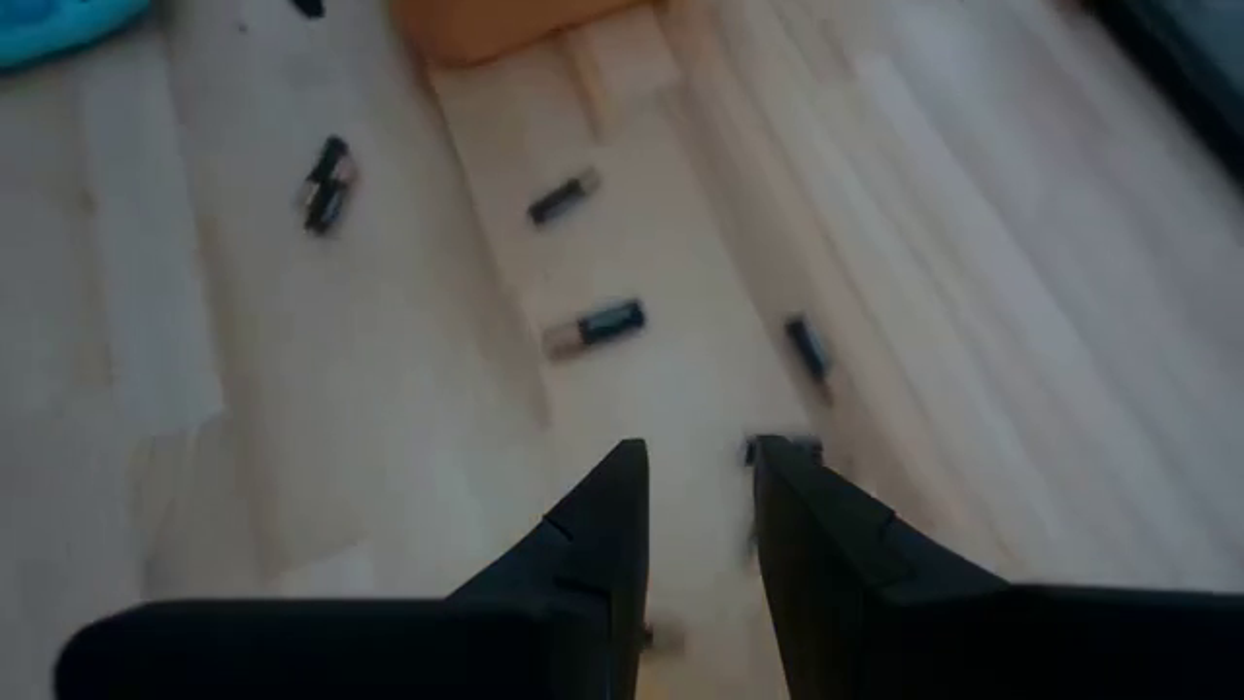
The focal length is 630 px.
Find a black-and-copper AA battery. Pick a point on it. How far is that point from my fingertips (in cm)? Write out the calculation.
Where the fingertips would meet: pixel (687, 461), depth: about 10.9 cm
Black-and-copper AA battery: pixel (615, 321), depth: about 29.4 cm
Forward = object depth - fingertip depth = 29.4 - 10.9 = 18.5 cm
Right of the fingertips: about -1.5 cm
Down from the fingertips: about -3.4 cm
Total distance = sqrt(forward^2 + right^2 + down^2) = sqrt(18.5^2 + (-1.5)^2 + (-3.4)^2) = 18.9 cm
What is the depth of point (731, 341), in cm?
30.2
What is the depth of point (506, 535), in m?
0.270
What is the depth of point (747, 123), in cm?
34.8
